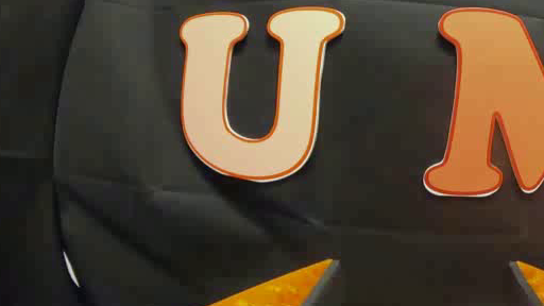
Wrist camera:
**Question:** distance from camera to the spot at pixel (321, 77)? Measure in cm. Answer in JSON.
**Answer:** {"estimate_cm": 49.9}

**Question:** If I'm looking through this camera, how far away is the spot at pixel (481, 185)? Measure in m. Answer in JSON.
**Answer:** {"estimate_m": 0.426}

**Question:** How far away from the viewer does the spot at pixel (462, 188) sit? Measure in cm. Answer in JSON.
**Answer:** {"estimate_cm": 43.9}

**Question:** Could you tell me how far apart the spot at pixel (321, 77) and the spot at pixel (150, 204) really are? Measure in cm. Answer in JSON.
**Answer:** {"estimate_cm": 45.5}

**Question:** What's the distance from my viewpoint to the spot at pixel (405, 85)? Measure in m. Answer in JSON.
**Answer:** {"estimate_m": 0.452}

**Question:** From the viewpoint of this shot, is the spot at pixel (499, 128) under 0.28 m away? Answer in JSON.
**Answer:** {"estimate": false}

